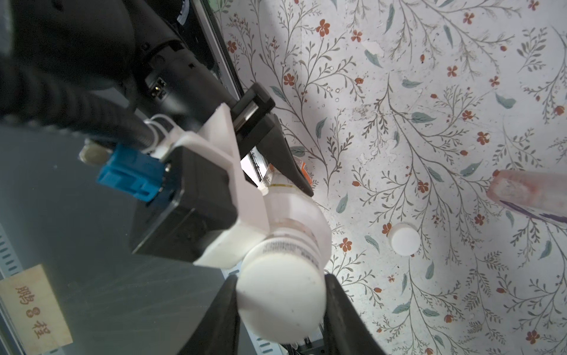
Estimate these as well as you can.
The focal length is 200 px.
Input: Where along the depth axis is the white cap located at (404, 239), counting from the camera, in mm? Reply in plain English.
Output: The z-distance from the camera to the white cap located at (404, 239) is 275 millimetres.
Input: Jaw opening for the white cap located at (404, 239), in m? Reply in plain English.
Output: A grasp on the white cap located at (404, 239) requires a jaw opening of about 0.04 metres.
